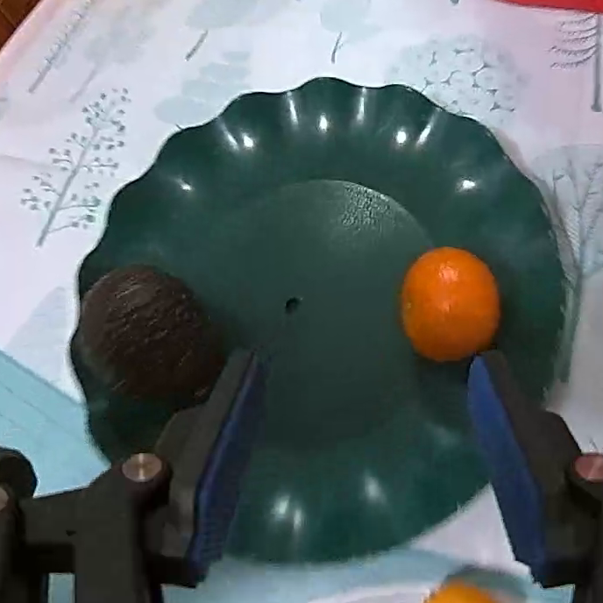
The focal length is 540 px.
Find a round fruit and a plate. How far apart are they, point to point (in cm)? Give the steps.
Round fruit: pixel (449, 300), depth ≈ 20.5 cm
Plate: pixel (293, 212), depth ≈ 27.6 cm
Offset in the image plane ≈ 7.9 cm
Depth offset = 27.6 − 20.5 = 7.1 cm
Distance = √(offset in the image plane² + depth offset²) = √(7.9² + 7.1²) = 10.6 cm
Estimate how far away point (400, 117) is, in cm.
27.4
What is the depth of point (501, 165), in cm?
24.7
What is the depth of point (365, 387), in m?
0.228
